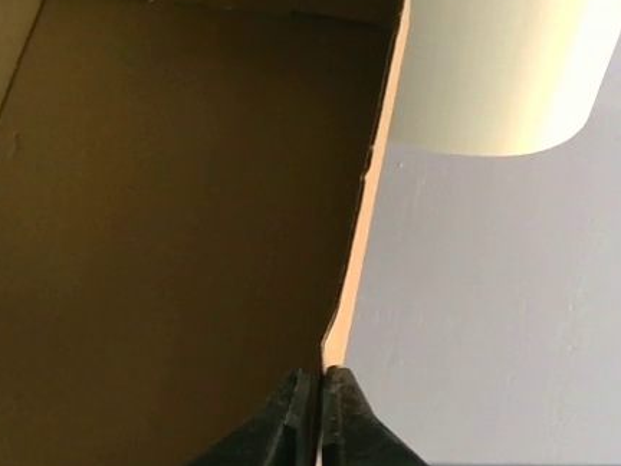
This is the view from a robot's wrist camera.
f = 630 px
tool tip to the box located at (61, 141) - 11.3 cm.
